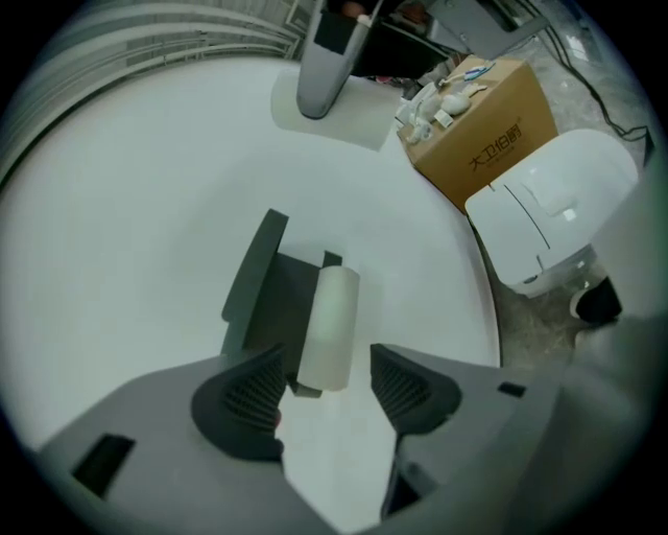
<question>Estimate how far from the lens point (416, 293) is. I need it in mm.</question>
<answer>Approx. 325 millimeters</answer>
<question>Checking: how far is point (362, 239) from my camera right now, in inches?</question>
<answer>Approx. 12.0 inches</answer>
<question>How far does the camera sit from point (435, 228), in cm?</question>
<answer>Approx. 51.7 centimeters</answer>
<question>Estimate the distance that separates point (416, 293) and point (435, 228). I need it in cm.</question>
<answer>Approx. 33.9 centimeters</answer>
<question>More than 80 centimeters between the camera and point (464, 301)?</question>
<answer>No</answer>
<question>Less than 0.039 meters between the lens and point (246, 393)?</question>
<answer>No</answer>
